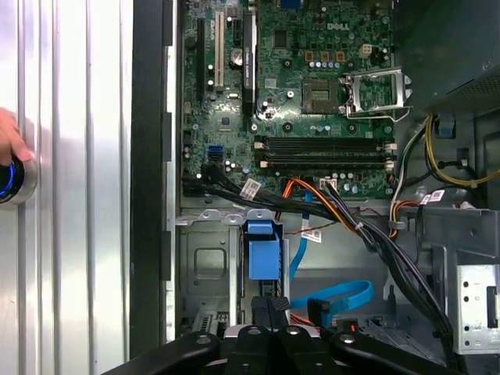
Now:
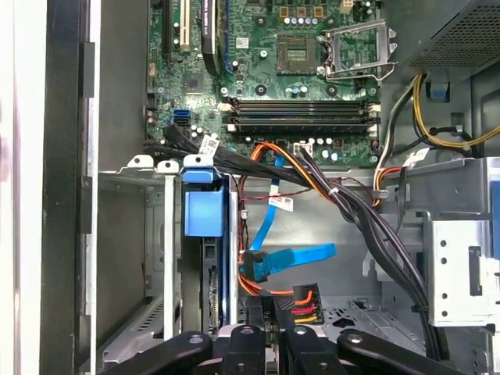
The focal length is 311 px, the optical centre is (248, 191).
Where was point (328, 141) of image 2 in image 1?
[349, 175]
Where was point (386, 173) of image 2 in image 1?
[402, 206]
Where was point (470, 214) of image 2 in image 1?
[486, 256]
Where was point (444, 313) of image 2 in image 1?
[467, 343]
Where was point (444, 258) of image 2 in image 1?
[466, 297]
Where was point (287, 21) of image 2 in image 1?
[312, 65]
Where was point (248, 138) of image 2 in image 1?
[277, 173]
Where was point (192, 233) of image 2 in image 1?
[255, 277]
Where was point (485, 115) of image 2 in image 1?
[487, 151]
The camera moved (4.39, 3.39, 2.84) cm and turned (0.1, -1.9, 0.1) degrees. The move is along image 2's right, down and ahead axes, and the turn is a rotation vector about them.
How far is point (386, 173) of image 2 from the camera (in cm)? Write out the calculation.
Match in image 1: (402, 206)
Lens distortion: small
Without the rotation = (402, 206) rotated by (-0.1, 1.9, -0.1) degrees = (415, 207)
Parallax in y = 207 - 173 = 34 px
Pixels from centre = 207 - 191 = 16 px
Depth = (focal length × move down - pixels from centre × move ahead) / parallax = (311 × 3.39 - 16 × 2.84) / 34 = (1054.29 - 45.44) / 34 = 1008.85 / 34 = 29.7 cm
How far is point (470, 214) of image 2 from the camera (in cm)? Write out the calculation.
Match in image 1: (486, 256)
Lens distortion: small
Without the rotation = (486, 256) rotated by (-0.1, 1.9, -0.1) degrees = (503, 258)
Parallax in y = 258 - 214 = 44 px
Pixels from centre = 258 - 191 = 67 px
Depth = (focal length × move down - pixels from centre × move ahead) / parallax = (311 × 3.39 - 67 × 2.84) / 44 = (1054.29 - 190.28) / 44 = 864.01 / 44 = 19.6 cm
